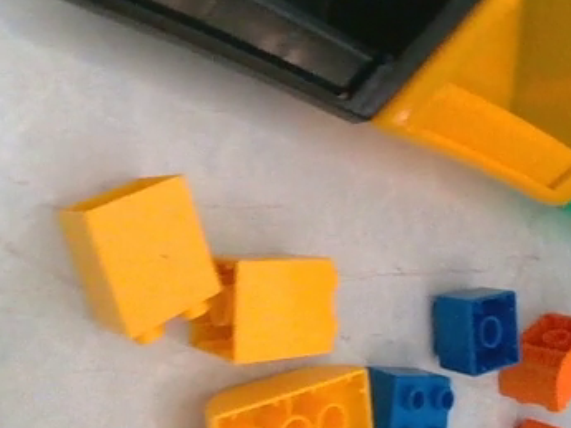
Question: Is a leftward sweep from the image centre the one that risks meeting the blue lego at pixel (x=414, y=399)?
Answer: no

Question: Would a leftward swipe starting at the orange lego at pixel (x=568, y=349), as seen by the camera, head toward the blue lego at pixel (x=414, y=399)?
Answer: yes

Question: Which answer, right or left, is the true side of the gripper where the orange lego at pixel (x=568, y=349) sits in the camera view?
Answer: right

